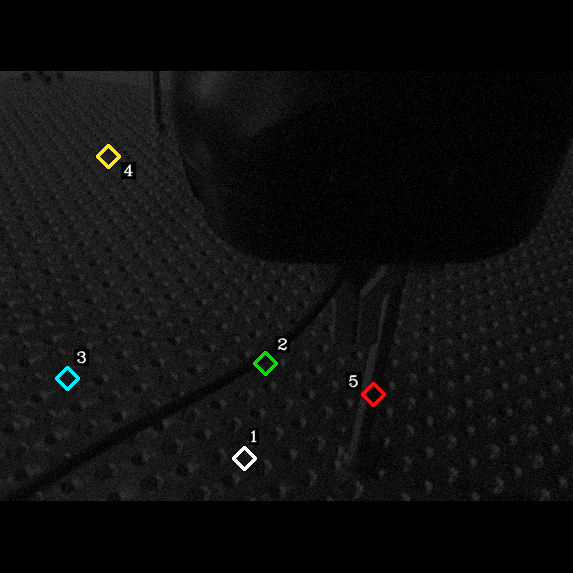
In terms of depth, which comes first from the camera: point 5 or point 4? point 5
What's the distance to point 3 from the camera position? 10.7 inches
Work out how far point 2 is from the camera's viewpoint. 11.5 inches
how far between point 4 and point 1 15.4 inches
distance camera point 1 9.3 inches
